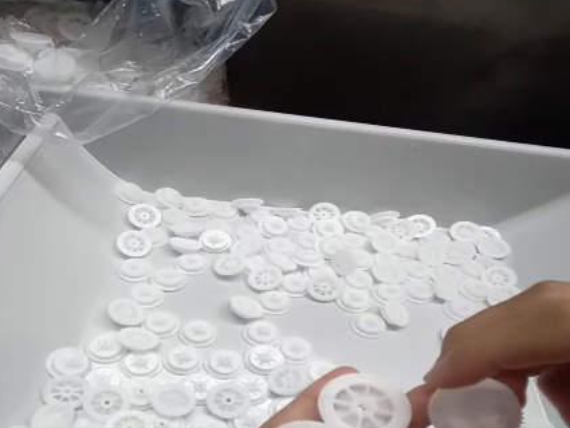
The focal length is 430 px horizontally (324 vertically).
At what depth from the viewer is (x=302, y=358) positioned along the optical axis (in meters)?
0.28

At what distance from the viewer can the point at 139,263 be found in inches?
12.46

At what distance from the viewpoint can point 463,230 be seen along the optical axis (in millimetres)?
423

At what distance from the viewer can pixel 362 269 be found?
1.190 feet

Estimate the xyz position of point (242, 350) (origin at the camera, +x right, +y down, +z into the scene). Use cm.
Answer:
(-2.8, 12.1, 27.3)

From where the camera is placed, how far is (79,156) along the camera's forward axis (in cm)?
34.7

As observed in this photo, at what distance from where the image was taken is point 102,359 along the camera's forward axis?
0.24 meters

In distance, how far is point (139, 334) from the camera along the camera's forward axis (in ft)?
0.86

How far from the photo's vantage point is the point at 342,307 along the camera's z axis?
1.072ft

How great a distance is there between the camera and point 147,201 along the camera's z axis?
373mm
